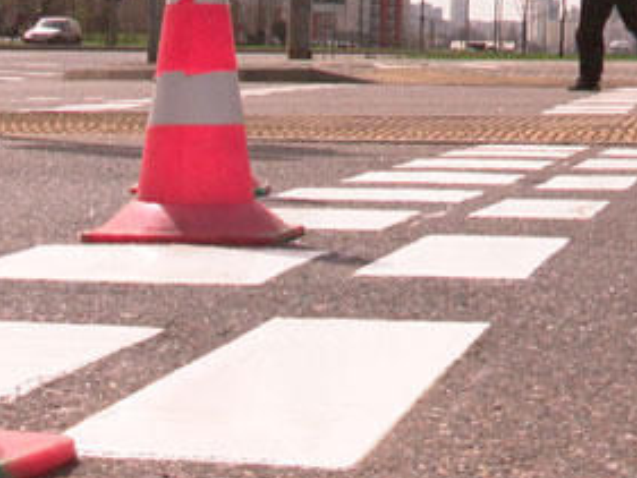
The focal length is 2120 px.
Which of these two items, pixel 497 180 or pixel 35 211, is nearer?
pixel 35 211

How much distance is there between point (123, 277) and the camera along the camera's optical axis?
545 centimetres

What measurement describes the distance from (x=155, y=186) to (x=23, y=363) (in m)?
2.52

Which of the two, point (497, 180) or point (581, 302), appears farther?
point (497, 180)

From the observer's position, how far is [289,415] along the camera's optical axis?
11.7ft

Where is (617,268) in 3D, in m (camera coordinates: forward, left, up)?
(5.81, -0.81, -0.08)

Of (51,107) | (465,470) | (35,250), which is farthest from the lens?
(51,107)

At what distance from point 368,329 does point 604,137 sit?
799 centimetres

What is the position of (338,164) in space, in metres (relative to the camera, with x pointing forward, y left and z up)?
(9.98, -0.10, 0.35)

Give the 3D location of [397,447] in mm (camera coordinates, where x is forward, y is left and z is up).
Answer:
(3335, -124, -326)

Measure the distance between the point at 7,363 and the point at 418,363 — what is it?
79cm

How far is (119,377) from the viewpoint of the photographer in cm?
393

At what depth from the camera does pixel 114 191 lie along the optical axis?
327 inches

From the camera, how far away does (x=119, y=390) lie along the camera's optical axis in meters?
3.79

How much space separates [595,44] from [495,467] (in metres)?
15.3

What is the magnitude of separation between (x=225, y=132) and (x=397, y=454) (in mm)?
3353

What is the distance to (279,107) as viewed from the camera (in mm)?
16807

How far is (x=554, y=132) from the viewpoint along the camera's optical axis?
1280cm

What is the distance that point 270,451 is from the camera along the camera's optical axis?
10.7 feet

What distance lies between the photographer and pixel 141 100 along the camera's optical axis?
1820 centimetres

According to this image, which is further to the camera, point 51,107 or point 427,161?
point 51,107

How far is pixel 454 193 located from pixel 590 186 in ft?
2.38

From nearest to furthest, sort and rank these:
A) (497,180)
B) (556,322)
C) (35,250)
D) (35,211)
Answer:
1. (556,322)
2. (35,250)
3. (35,211)
4. (497,180)
